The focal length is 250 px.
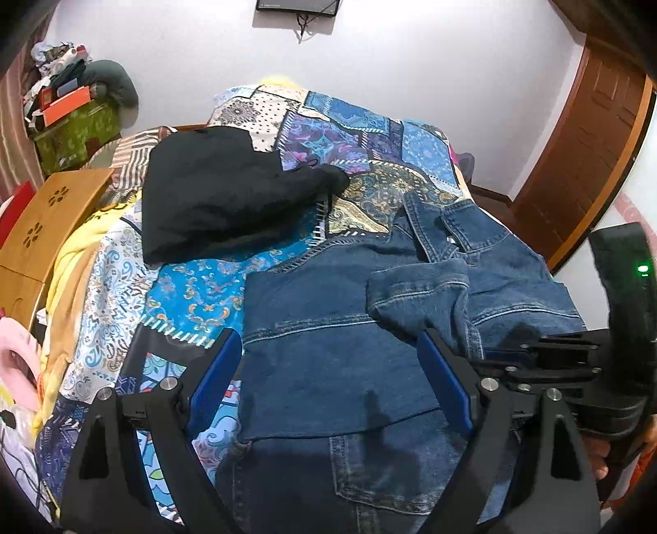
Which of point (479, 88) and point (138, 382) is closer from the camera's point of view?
point (138, 382)

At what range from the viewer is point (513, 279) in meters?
0.26

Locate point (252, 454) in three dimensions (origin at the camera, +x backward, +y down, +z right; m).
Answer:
(-0.138, 0.138, -0.056)

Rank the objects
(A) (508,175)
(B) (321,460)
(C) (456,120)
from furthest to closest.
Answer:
(A) (508,175) > (C) (456,120) > (B) (321,460)

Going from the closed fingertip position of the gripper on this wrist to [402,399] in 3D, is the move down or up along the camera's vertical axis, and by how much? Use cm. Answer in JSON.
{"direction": "down", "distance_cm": 6.7}

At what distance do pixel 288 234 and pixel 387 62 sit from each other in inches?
51.23

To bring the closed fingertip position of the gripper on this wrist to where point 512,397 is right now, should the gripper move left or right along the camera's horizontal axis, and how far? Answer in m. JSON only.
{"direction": "right", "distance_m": 0.060}

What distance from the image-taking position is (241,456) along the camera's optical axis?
0.452 ft

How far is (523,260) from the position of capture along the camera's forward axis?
0.947ft

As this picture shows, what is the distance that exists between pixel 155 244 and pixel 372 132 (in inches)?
22.33

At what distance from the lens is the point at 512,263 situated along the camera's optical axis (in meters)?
0.29

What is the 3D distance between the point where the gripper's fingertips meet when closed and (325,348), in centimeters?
8.9

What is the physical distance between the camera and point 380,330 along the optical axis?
0.22 meters

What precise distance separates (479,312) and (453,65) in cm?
157.6

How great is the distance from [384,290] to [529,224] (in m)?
2.16

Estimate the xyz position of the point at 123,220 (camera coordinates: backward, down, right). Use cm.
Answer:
(-26.8, -6.3, -29.6)

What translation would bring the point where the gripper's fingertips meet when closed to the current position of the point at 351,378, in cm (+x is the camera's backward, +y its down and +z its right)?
(-5.6, 5.6, 1.7)

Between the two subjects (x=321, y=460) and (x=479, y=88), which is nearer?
(x=321, y=460)

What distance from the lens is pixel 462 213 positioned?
1.032 feet

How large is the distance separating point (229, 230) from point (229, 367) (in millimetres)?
233

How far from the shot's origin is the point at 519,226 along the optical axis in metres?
1.66

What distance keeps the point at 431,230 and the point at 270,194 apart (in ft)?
0.68

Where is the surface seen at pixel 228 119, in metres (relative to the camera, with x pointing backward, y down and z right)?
(-0.442, -0.308, -0.216)

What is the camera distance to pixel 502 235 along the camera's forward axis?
298 millimetres

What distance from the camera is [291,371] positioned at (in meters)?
0.20

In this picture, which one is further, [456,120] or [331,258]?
[456,120]

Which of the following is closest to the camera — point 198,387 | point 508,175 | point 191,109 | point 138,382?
point 198,387
